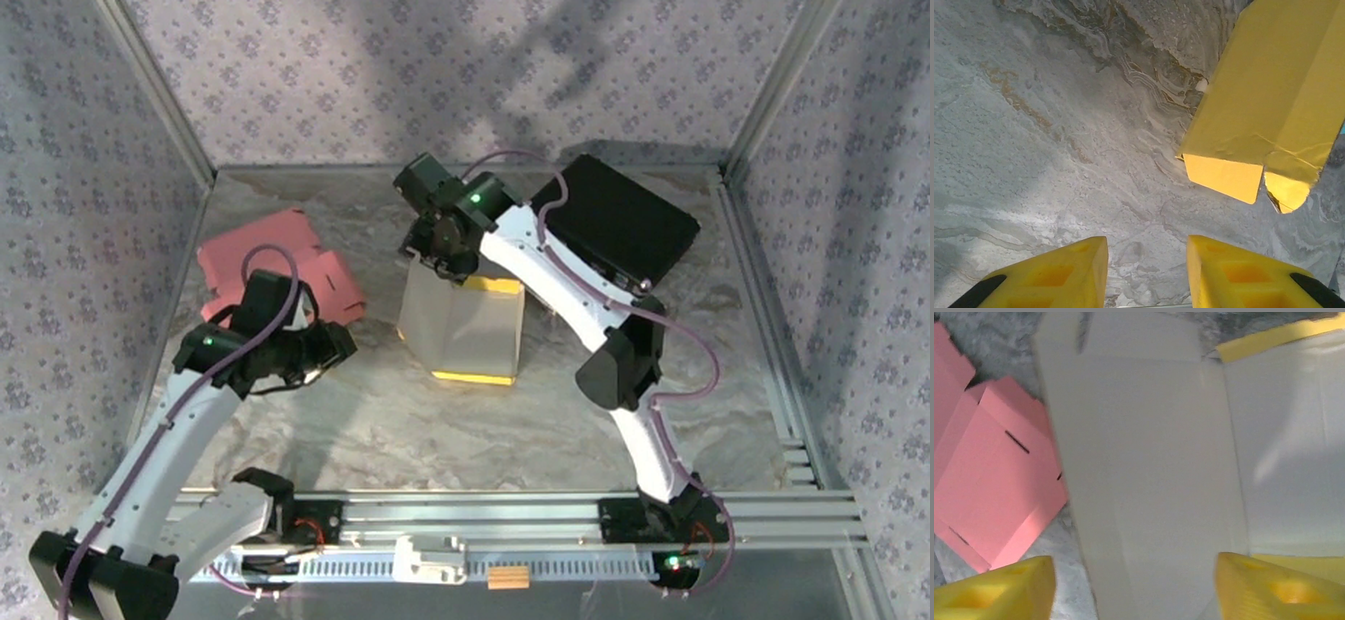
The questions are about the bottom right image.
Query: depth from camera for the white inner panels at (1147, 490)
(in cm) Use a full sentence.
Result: The white inner panels at (1147, 490) is at a depth of 18.6 cm.
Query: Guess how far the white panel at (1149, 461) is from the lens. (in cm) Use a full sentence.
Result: The z-distance from the camera to the white panel at (1149, 461) is 18.9 cm.
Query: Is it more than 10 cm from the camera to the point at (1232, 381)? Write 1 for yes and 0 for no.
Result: 1
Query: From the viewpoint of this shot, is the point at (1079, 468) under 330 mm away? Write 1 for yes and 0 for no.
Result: 1
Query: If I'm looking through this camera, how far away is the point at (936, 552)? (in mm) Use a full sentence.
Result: The camera is separated from the point at (936, 552) by 489 mm.
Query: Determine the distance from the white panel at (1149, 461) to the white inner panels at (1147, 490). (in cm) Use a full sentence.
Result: The segment joining the white panel at (1149, 461) and the white inner panels at (1147, 490) has a length of 1.9 cm.
